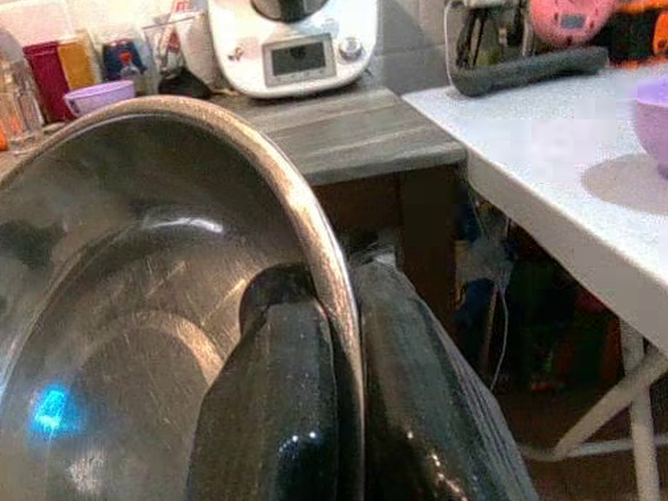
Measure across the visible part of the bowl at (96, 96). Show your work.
Real size ≈ 12.2 cm
Opposite edges: (69, 105), (133, 86)
Size in the image = √((133 - 69)² + (105 - 86)²) = 67 px
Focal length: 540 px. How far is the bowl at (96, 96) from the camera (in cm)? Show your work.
Distance = focal length × real size / size in the image = 540 × 12.2 / 67 = 98.3 cm
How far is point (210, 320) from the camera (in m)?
0.145
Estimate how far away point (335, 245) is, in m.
0.085
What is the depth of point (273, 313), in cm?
7.7
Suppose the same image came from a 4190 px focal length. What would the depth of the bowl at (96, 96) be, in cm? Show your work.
Distance = focal length × real size / size in the image = 4190 × 12.2 / 67 = 763.0 cm
